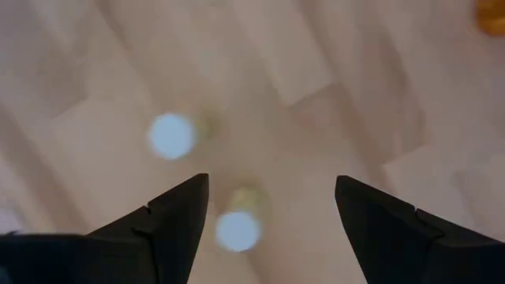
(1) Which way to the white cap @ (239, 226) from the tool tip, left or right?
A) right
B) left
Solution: B
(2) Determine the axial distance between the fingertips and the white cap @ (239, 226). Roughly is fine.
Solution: 0.03m
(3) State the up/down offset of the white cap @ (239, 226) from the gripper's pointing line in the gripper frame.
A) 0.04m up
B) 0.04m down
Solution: B
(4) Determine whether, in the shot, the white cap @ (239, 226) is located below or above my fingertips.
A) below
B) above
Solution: A
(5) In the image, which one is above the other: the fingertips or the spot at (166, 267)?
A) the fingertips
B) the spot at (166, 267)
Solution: A
